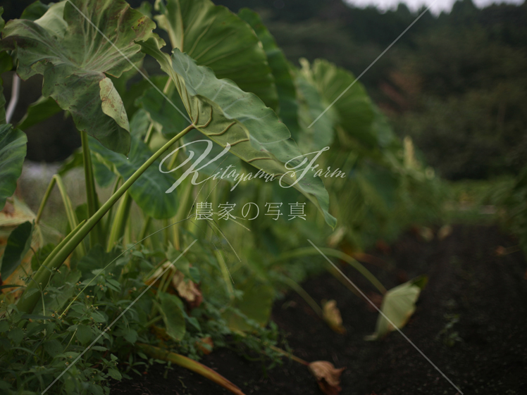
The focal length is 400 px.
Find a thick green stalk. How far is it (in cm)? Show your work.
Location: (84, 229)
Endpoints: (18, 303), (189, 125)
Size in the image = √((189 - 18)² + (303 - 125)²) = 247 px
Physical size ≈ 50.5 cm
Distance = focal length × physical size / size in the image = 400 × 50.5 / 247 = 81.8 cm
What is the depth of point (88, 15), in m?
0.883
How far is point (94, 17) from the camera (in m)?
0.880
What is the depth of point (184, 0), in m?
1.105
